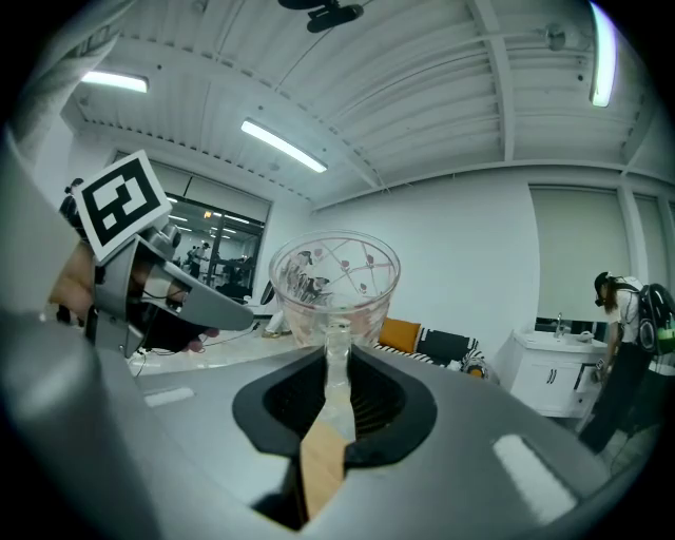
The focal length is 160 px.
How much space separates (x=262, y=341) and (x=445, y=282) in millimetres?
2590

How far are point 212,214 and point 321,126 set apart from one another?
8.371 feet

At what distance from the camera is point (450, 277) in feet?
5.354

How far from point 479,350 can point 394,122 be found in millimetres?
2616

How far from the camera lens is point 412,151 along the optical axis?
168.6cm

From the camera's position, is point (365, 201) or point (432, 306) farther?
point (365, 201)

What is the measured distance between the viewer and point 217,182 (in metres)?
2.424

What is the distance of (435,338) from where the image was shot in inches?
61.87

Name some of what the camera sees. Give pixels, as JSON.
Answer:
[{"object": "cup", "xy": [335, 275]}]

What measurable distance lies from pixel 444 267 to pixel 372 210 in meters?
1.493

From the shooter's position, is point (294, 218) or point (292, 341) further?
point (294, 218)

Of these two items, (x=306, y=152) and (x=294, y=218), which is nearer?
(x=306, y=152)

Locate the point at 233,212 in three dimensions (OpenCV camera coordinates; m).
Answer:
(-2.150, -1.108, 2.771)

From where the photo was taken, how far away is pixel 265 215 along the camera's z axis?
10.541ft

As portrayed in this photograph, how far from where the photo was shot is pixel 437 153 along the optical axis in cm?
159.4

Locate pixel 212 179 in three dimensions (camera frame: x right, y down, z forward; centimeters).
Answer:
(-243.0, -166.9, 232.2)

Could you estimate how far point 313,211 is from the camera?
3.773 m

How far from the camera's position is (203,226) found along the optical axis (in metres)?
2.432
